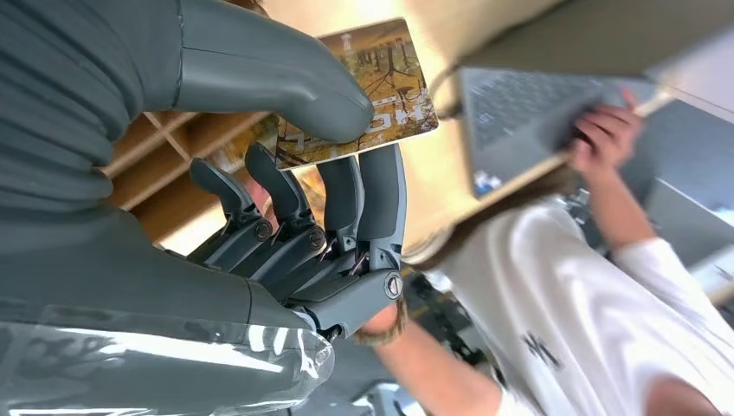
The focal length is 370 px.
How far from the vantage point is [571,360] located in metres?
0.589

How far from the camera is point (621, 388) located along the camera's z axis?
54.8cm

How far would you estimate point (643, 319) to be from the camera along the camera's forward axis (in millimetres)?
579

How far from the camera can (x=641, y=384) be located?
1.782ft

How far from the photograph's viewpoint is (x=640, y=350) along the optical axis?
22.01 inches

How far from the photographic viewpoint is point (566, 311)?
0.615m

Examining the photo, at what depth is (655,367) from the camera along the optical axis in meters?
0.548

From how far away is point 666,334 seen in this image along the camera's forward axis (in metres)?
0.565

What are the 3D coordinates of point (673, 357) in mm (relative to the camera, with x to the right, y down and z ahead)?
(459, 215, 550)

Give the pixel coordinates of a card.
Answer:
[381,81]
